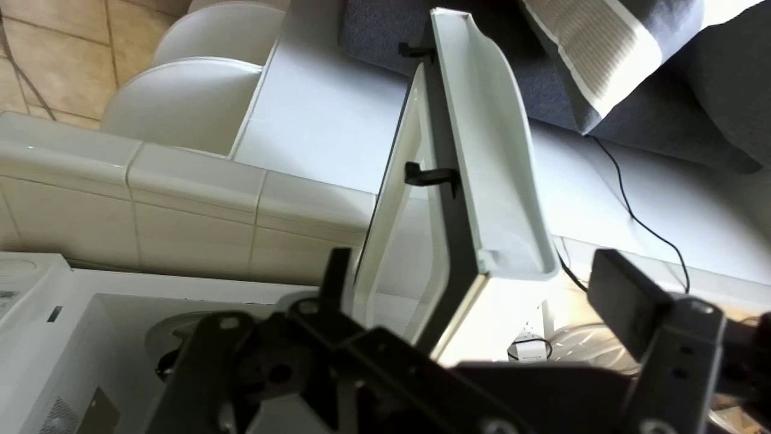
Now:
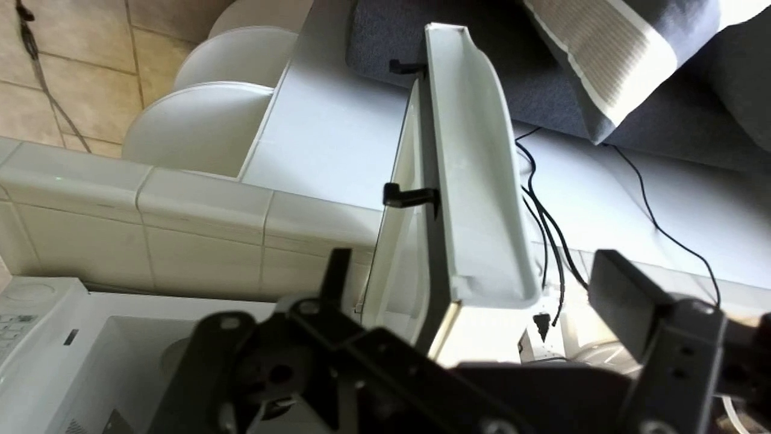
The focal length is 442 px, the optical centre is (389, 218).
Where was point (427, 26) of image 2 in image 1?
[433, 11]
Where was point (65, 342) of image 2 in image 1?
[48, 319]
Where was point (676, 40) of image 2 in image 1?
[663, 37]
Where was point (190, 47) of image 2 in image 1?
[168, 19]
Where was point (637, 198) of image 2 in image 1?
[614, 188]
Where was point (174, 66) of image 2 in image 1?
[151, 38]
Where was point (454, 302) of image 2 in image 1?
[482, 274]
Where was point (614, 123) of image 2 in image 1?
[601, 114]
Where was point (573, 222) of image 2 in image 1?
[556, 208]
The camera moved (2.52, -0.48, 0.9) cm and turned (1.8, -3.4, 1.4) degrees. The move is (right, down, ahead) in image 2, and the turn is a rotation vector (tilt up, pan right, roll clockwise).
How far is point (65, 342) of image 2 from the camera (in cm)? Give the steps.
Same point in image 1: (48, 319)
Lens distortion: small
Corrected for the turn = (48, 319) rotated by (-1.8, 3.4, -1.4) degrees = (88, 337)
Shift in x = 88 - 65 = 23 px
Pixels from centre = 88 - 389 = -301 px
Depth = (focal length · move right - pixels from centre · move ahead) / shift = (442 · 2.52 - (-301) · 0.9) / 23 = (1113.84 - (-270.9)) / 23 = 1384.74 / 23 = 60.2 cm
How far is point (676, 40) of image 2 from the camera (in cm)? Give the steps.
Same point in image 1: (663, 37)
Lens distortion: small
Corrected for the turn = (663, 37) rotated by (-1.8, 3.4, -1.4) degrees = (692, 39)
Shift in x = 692 - 676 = 16 px
Pixels from centre = 692 - 389 = 303 px
Depth = (focal length · move right - pixels from centre · move ahead) / shift = (442 · 2.52 - 303 · 0.9) / 16 = (1113.84 - 272.7) / 16 = 841.14 / 16 = 52.6 cm
